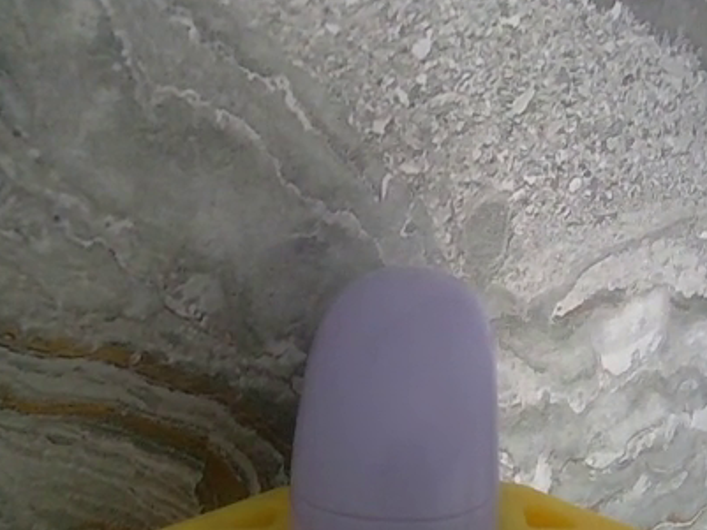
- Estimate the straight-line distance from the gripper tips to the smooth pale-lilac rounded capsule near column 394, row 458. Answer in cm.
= 3.1
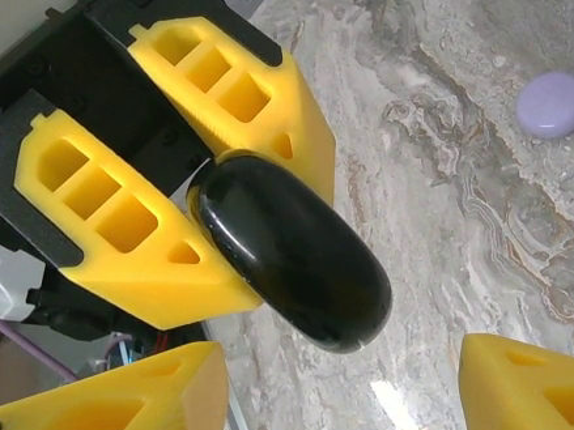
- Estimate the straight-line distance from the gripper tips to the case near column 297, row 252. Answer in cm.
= 2.1
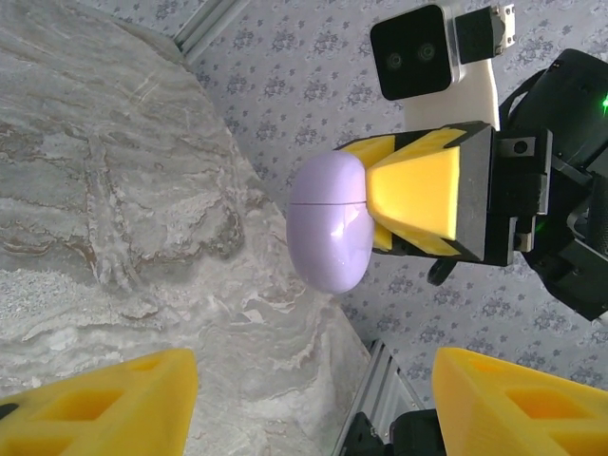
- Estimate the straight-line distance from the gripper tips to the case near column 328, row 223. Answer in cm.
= 4.3
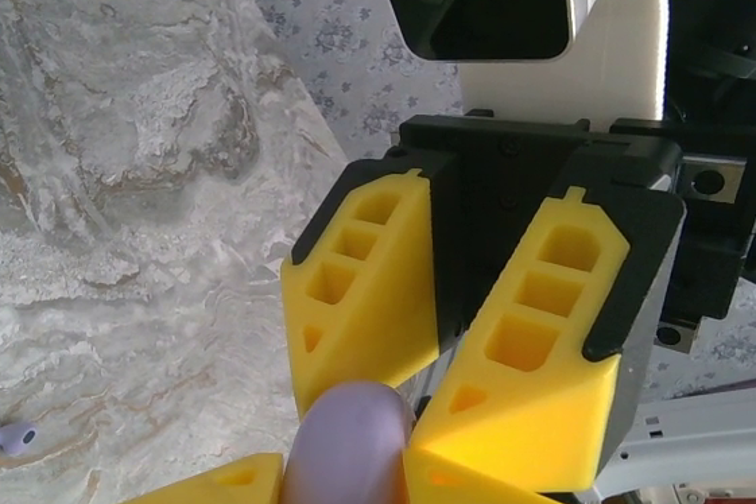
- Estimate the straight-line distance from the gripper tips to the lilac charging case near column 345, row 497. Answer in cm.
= 1.3
